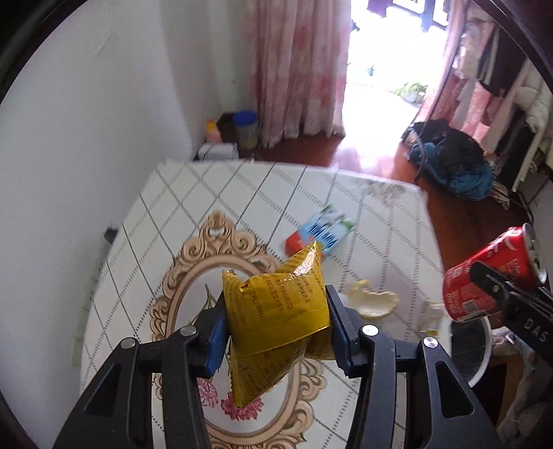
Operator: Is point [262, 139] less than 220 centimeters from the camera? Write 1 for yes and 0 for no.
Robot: 1
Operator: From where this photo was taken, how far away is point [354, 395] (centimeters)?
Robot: ~19.0 centimeters
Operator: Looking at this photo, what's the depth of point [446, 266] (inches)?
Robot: ~29.3 inches
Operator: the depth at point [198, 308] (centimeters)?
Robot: ~24.8 centimeters
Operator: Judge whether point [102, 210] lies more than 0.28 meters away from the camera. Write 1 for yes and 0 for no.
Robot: 1
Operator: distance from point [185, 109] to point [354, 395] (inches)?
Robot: ~42.7 inches
